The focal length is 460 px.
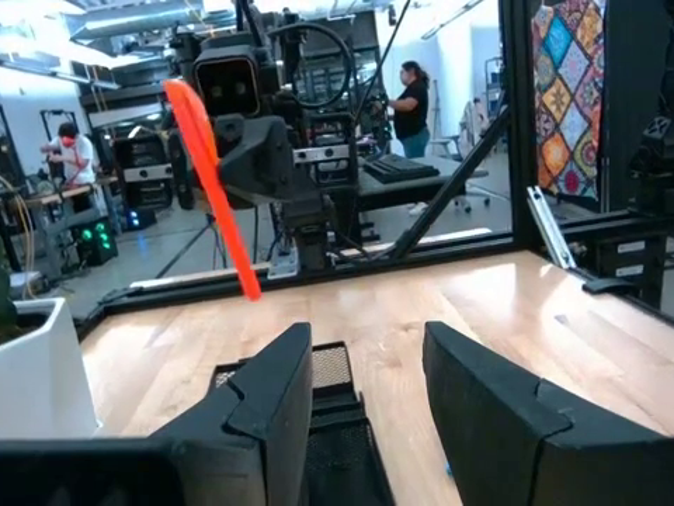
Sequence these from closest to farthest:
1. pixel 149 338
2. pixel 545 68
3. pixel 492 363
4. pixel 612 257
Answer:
pixel 492 363, pixel 149 338, pixel 612 257, pixel 545 68

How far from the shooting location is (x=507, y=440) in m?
0.07

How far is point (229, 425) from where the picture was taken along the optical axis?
60 millimetres

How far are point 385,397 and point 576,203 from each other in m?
3.83

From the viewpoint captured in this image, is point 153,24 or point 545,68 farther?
point 153,24

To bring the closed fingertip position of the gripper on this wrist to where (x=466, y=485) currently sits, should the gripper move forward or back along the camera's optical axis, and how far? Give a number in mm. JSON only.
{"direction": "back", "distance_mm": 27}

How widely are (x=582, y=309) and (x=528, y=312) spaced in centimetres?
5.8

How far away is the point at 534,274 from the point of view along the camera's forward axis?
0.66 metres

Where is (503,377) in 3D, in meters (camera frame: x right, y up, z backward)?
(0.027, -0.020, -0.075)

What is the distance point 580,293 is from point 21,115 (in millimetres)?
5351

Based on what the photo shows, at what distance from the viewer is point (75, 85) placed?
478.1 centimetres

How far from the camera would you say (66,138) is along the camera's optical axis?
4.35 m

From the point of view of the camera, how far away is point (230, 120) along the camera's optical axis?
0.34m

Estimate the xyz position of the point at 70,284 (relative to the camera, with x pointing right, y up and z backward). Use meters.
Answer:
(-2.194, -0.260, -3.646)

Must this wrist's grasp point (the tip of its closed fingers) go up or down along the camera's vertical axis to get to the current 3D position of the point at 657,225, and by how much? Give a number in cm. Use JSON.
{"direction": "up", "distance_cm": 6.7}

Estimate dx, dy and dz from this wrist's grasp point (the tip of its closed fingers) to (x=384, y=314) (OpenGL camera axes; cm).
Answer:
(5.5, -6.1, -49.5)

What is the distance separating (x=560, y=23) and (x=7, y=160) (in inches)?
195.43

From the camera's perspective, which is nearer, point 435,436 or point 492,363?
point 492,363

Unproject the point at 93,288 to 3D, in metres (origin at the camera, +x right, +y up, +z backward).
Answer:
(-1.912, -0.280, -3.481)

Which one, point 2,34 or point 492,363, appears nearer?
point 492,363

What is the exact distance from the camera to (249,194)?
30.4 cm

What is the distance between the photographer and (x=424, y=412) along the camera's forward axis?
1.307 feet

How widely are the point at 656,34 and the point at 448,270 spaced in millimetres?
3109

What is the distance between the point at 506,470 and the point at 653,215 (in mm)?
897

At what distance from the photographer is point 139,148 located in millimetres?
318

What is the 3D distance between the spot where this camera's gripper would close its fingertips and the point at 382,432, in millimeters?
303

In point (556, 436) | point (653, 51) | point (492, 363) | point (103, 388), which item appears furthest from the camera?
point (653, 51)
